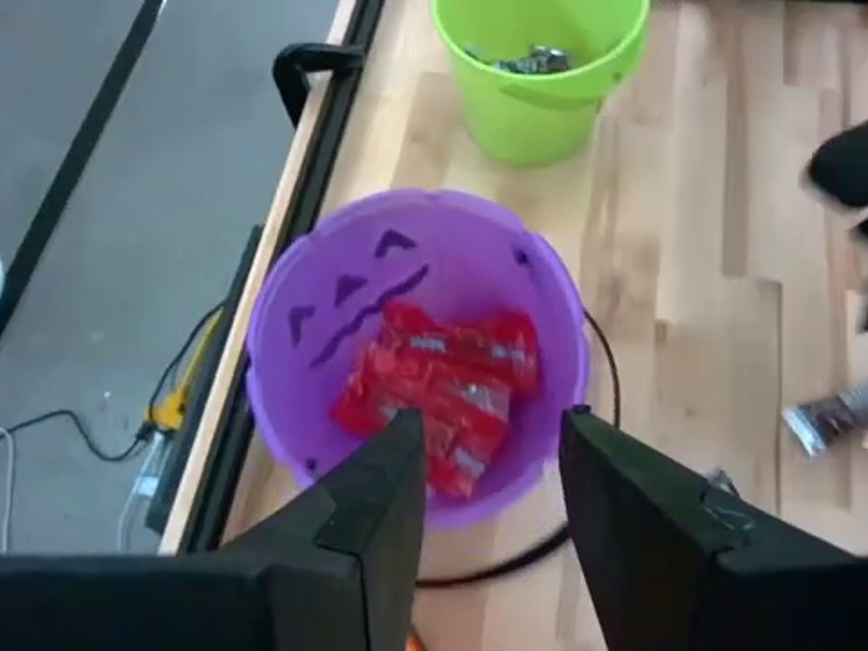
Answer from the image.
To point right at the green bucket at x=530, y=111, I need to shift 5.0 cm to the right and 6.1 cm up.
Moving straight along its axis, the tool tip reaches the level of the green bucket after 33.0 cm.
